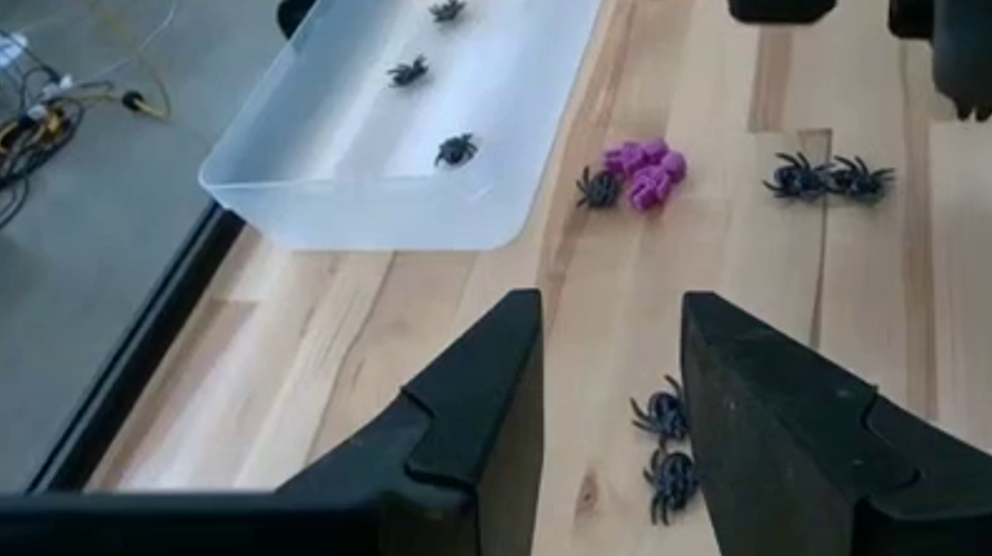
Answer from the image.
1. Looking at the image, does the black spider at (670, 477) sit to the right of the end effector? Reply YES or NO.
YES
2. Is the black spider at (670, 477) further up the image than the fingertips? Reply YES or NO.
NO
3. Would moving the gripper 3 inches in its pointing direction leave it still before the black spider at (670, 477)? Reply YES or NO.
YES
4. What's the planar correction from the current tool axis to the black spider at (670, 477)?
right: 1.5 inches, down: 6.1 inches
